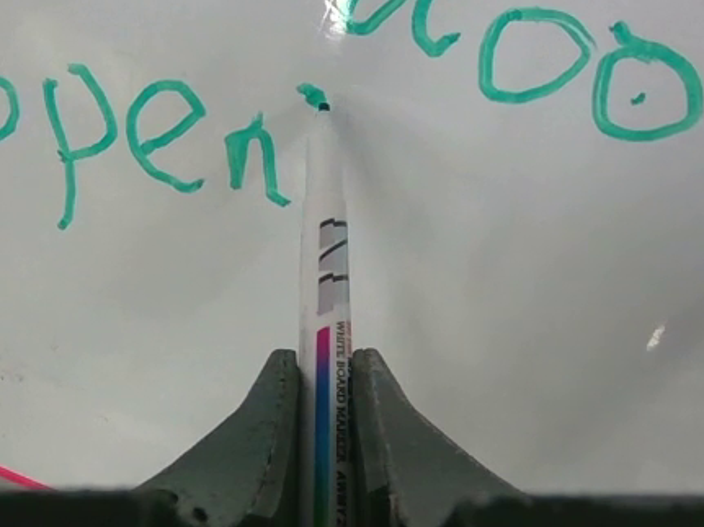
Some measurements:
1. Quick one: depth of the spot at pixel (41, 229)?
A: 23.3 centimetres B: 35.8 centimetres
A
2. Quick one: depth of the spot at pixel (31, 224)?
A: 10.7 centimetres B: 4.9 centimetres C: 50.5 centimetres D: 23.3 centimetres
D
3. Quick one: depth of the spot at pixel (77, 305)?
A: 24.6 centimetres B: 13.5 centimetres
A
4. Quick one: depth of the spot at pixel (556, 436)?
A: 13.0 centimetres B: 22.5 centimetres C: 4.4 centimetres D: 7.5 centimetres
B
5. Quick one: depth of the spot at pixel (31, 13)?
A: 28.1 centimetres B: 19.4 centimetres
B
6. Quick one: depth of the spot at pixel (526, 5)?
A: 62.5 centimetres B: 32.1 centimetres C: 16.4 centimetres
C
